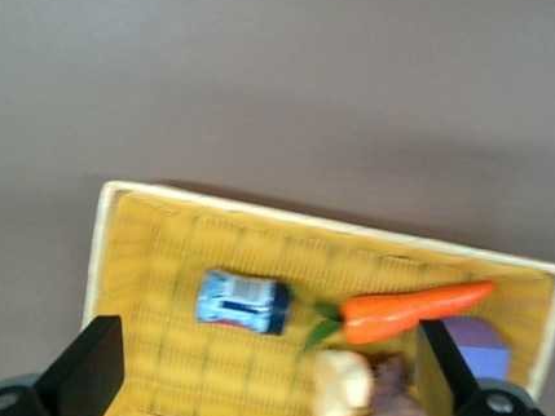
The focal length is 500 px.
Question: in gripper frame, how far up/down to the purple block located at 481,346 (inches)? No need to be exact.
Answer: 5 in down

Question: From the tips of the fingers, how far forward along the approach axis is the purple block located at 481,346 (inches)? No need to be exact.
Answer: 10 in

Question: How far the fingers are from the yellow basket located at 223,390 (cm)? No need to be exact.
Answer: 38 cm

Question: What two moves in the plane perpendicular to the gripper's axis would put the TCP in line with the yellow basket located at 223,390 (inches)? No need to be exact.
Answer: 3 in left; 9 in down

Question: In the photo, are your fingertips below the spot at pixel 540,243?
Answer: yes

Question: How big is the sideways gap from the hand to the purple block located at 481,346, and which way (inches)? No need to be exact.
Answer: 6 in right

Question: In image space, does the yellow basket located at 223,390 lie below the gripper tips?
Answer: yes

